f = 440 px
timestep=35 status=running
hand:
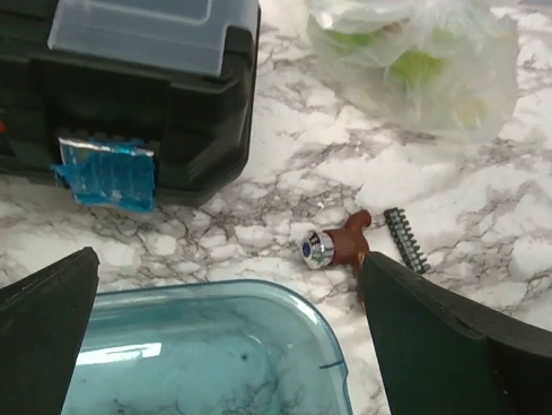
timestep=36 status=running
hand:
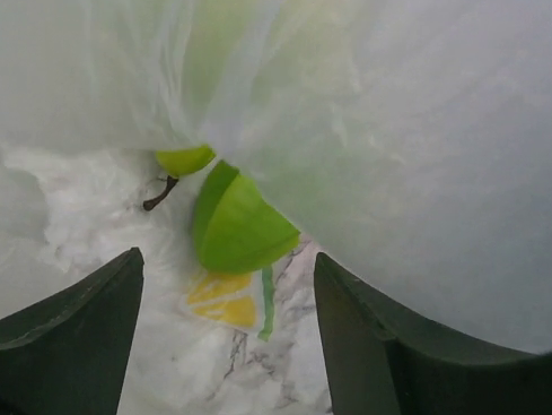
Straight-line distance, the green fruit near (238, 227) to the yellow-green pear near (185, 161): 40 millimetres.
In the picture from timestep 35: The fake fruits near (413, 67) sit 480 millimetres from the camera.
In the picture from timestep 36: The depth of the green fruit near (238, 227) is 190 millimetres.
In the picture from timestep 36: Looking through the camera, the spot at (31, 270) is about 168 millimetres away.
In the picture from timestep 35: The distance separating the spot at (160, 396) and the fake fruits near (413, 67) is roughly 413 millimetres.
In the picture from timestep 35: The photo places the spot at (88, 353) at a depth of 381 millimetres.
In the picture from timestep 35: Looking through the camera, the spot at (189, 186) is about 333 millimetres away.
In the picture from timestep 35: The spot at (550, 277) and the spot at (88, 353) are 506 millimetres apart.
